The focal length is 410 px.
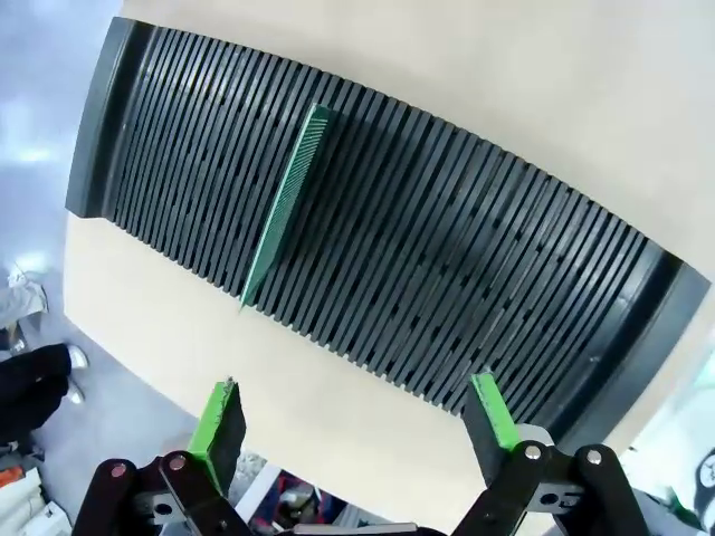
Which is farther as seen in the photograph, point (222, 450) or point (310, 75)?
point (310, 75)

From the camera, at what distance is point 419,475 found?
316mm

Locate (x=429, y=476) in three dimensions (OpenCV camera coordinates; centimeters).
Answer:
(6.2, 17.3, 31.3)

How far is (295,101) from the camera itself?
0.833 feet

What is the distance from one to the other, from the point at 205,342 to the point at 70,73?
1.851 m

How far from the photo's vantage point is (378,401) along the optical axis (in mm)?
303

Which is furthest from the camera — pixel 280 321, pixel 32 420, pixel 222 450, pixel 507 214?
pixel 32 420

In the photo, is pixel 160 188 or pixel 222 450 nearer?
pixel 222 450

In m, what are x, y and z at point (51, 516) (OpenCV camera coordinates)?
(-2.762, 2.194, 2.401)

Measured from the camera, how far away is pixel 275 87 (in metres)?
0.254

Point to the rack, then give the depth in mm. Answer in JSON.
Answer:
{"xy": [446, 256], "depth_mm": 255}

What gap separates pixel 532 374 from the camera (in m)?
0.259

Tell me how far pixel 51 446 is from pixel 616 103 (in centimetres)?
341.0

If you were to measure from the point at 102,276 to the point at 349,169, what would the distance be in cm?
29.4

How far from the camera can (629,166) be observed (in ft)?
0.751

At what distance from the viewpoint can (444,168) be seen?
0.242m

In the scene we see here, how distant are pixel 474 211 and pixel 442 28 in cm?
12.9

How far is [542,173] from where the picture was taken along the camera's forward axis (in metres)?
0.227

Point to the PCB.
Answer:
(284, 206)
